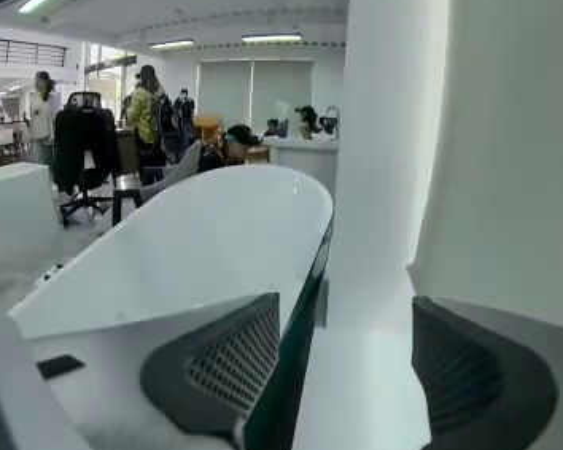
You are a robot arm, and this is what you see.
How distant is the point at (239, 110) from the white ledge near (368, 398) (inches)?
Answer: 264.6 inches or so.
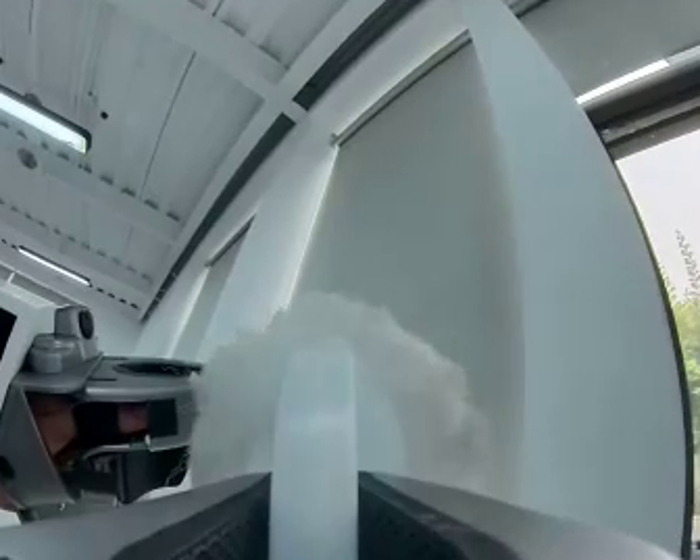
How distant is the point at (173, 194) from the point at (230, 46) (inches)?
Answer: 59.5 inches or so.
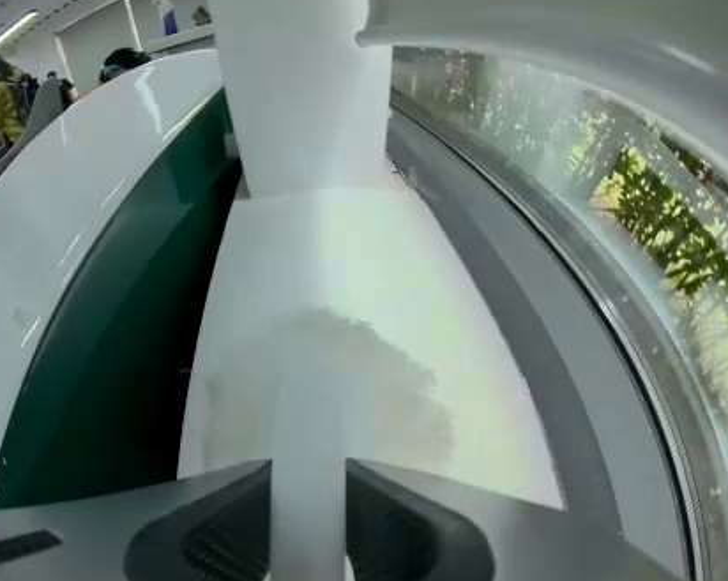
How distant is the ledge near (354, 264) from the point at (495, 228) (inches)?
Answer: 6.3 inches or so.
